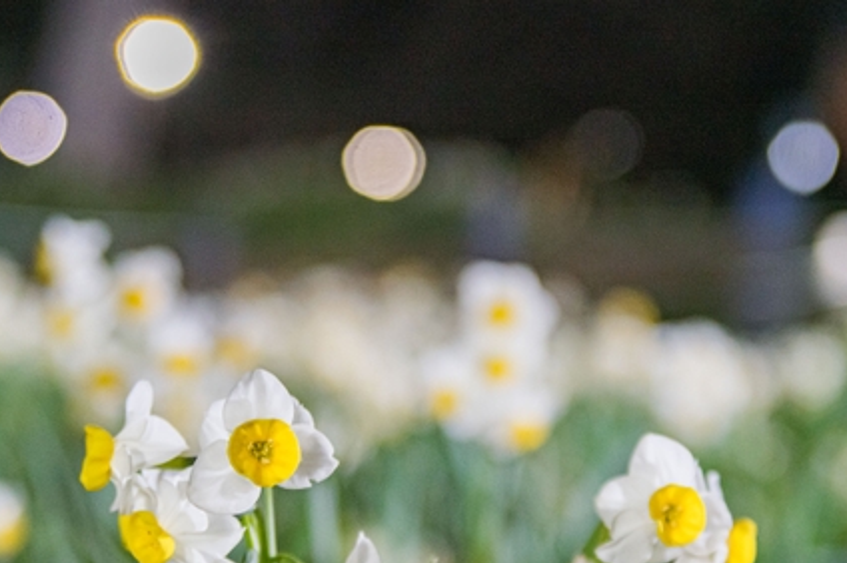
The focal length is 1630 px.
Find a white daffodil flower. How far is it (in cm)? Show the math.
Pixel: (256, 446)
Opposite edges: (190, 498), (306, 410)
Span in pixels = √((306 − 190)² + (498 − 410)²) = 146 px
Actual span ≈ 3.6 cm
Depth = focal length × actual span / span in pixels = 1630 × 3.6 / 146 = 40.2 cm
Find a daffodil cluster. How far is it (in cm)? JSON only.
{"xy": [208, 522], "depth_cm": 41.4}
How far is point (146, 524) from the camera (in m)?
0.41
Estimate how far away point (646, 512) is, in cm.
42.7
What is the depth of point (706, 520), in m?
0.42
